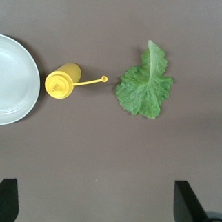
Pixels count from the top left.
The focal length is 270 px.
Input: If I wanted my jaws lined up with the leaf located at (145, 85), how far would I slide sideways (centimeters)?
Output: right: 7.8 cm
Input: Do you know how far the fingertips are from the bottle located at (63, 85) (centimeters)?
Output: about 28.9 cm
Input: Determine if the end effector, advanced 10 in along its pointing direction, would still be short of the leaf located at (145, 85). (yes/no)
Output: yes
